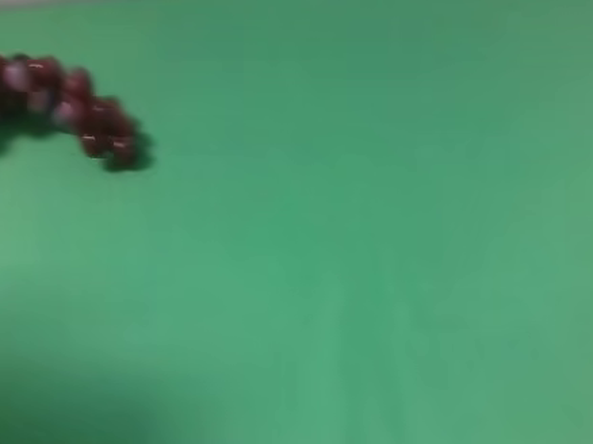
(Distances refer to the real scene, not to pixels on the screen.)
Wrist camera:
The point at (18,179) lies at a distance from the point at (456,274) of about 280 mm.
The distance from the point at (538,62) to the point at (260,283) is 258 mm.
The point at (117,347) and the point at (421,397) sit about 160 mm from each other.
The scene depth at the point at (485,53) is 585 mm.
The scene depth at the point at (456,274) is 456 mm.
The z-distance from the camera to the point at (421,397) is 406 mm.
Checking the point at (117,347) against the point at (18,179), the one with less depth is the point at (117,347).
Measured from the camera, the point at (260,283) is 458 mm away.
